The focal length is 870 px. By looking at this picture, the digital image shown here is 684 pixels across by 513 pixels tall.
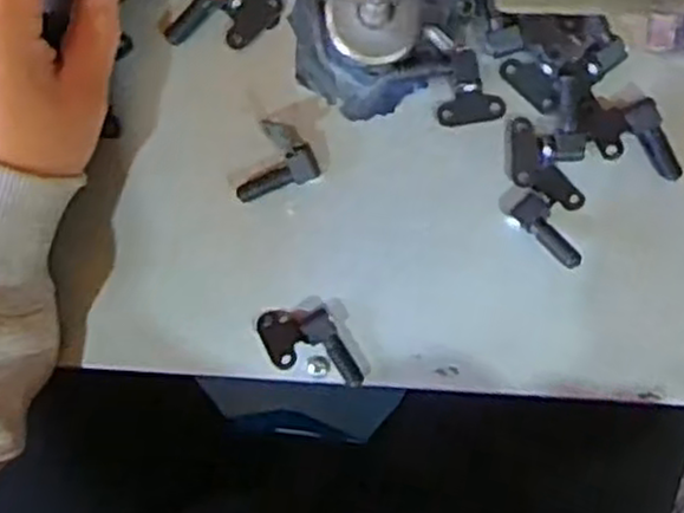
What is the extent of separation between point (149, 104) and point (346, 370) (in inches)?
5.59

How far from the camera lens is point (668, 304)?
1.215 feet

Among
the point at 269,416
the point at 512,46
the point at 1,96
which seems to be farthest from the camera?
the point at 269,416

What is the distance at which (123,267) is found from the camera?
1.230 feet

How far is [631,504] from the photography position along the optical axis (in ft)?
1.857

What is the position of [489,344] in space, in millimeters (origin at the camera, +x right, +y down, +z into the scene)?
(64, 38, 375)

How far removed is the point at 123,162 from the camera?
371mm

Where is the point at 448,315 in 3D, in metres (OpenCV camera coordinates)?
(0.046, 0.025, 0.375)

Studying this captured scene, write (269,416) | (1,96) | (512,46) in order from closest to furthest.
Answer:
1. (1,96)
2. (512,46)
3. (269,416)

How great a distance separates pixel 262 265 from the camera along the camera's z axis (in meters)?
0.374

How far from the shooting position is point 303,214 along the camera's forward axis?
37.4cm

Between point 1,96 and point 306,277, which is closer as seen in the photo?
point 1,96

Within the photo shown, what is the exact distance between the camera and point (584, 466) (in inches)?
21.85

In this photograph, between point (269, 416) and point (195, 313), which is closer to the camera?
point (195, 313)

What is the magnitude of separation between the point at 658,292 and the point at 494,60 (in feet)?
0.398

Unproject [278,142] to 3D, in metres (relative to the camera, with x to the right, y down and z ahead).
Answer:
(-0.027, -0.049, 0.372)

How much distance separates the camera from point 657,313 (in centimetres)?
37.1

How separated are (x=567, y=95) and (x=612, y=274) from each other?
79 mm

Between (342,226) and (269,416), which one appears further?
(269,416)

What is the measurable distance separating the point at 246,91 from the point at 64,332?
129mm

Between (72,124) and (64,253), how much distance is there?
0.062m

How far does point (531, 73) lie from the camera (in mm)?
367

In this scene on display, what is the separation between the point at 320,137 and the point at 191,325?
98 mm
